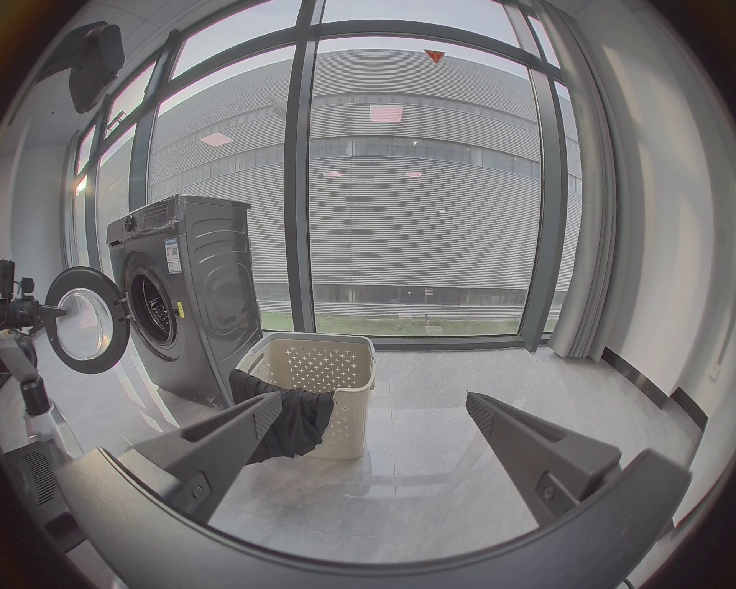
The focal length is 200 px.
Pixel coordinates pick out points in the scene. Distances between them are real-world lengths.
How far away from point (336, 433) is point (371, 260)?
2.740 ft

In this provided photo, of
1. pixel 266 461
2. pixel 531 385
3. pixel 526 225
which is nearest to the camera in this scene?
pixel 266 461

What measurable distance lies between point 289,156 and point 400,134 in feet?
1.862

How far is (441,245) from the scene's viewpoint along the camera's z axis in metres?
1.044

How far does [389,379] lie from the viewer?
37.59 inches

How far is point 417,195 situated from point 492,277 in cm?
66.4

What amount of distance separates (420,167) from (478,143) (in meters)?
0.378

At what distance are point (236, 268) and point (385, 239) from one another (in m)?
0.734

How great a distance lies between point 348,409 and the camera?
1.486ft

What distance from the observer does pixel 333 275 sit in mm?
1111

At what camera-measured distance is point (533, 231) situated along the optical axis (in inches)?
39.05

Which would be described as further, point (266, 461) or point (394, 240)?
point (394, 240)

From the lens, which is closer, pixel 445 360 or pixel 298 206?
pixel 298 206

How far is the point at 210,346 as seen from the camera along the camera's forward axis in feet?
1.894

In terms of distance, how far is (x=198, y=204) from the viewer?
493 mm

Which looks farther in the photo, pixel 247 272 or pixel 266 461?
pixel 247 272

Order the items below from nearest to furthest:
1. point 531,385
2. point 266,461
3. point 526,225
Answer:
point 266,461
point 531,385
point 526,225

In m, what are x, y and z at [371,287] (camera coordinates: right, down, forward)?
(0.018, -0.038, 1.131)

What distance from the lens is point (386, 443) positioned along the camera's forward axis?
61.0 cm

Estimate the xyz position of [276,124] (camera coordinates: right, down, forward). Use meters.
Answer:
(-0.525, -0.968, 0.865)

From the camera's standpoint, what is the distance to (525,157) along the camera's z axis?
850mm

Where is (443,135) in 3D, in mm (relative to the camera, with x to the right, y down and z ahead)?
(396, -835, 843)

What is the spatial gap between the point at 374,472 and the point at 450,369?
0.689m
